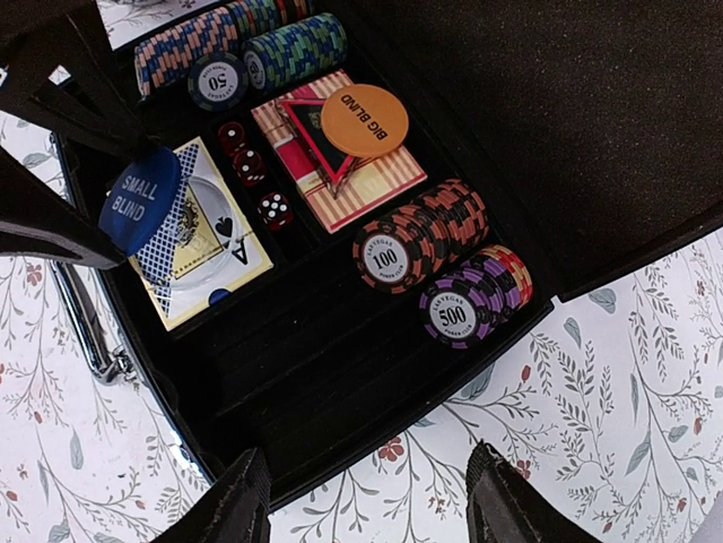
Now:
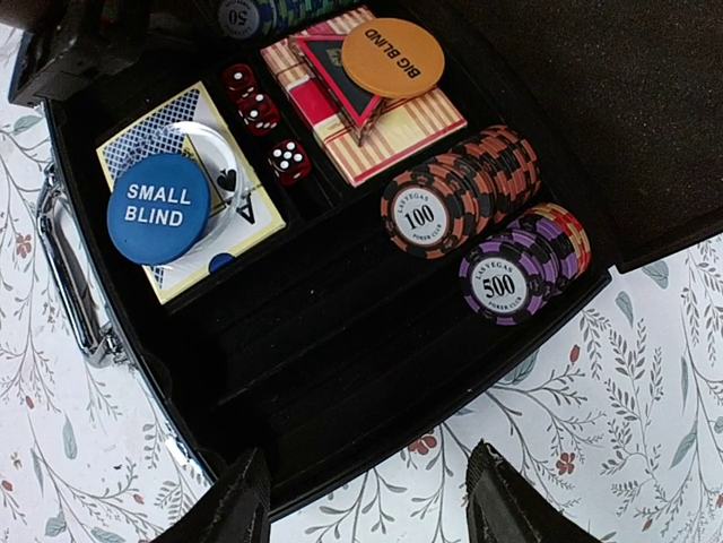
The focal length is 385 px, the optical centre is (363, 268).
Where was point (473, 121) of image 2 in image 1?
[433, 175]
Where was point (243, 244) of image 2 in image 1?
[237, 282]
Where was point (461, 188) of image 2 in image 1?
[419, 235]
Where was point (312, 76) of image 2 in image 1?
[295, 136]
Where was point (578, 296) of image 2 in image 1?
[523, 323]
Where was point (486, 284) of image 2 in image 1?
[442, 314]
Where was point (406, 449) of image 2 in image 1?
[377, 455]
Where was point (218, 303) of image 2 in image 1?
[215, 331]
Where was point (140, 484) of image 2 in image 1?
[142, 491]
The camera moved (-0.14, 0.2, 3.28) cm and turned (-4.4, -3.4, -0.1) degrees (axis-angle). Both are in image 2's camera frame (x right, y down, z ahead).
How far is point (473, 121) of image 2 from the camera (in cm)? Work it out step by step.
Match in image 1: (433, 175)
Lens distortion: too large to triangulate
Estimated depth ≈ 17.1 cm
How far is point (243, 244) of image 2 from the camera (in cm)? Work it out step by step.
Match in image 1: (237, 282)
Lens distortion: small
Corrected for the turn = (237, 282) rotated by (4.4, 3.4, 0.1) degrees = (262, 252)
Disparity in x = 262 - 243 = 19 px
Pixels from centre = 262 - 363 = -101 px
Depth = (focal length · move right - pixels from centre · move ahead) / disparity = (385 · (-0.14) - (-101) · 3.28) / 19 = (-53.9 - (-331.28)) / 19 = 277.38 / 19 = 14.6 cm
